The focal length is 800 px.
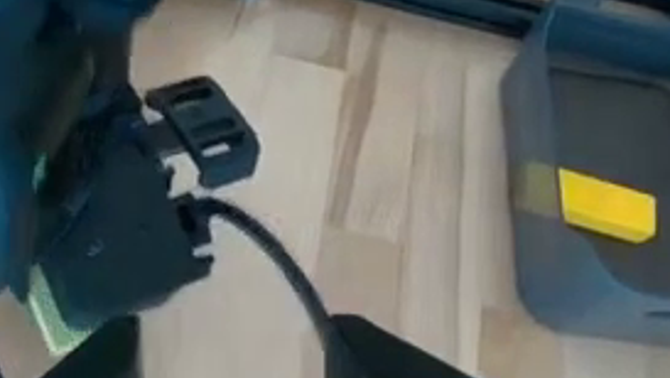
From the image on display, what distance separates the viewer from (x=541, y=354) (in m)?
0.46

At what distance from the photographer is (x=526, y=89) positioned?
0.49 m

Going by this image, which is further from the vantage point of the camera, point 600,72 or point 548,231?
point 600,72

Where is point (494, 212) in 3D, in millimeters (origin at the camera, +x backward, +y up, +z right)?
(-494, -14, 90)

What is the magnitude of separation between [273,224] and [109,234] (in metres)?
0.20

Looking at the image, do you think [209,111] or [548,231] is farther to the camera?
[548,231]

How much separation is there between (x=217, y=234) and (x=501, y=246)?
0.17 m

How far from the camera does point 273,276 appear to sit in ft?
1.43

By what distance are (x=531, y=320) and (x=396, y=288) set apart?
0.08m

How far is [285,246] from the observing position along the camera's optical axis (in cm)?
44.5

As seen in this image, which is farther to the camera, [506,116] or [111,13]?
[506,116]

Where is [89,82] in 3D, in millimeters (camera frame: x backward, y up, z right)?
(-226, 32, -72)

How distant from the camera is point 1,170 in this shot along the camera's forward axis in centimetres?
18.1

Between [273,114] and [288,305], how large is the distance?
4.75 inches

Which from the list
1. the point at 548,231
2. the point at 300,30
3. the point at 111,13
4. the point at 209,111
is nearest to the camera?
the point at 111,13

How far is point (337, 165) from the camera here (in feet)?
1.57

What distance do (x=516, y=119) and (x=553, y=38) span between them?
68mm

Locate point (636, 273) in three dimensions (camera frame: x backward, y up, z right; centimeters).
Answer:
(-50.0, -5.0, 17.0)

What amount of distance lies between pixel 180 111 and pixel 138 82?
14.3cm

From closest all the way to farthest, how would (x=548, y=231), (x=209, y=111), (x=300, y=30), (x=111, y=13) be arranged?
(x=111, y=13), (x=209, y=111), (x=548, y=231), (x=300, y=30)

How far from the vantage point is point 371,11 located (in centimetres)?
53.8

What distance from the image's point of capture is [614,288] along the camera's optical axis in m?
0.40

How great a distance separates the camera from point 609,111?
1.801ft
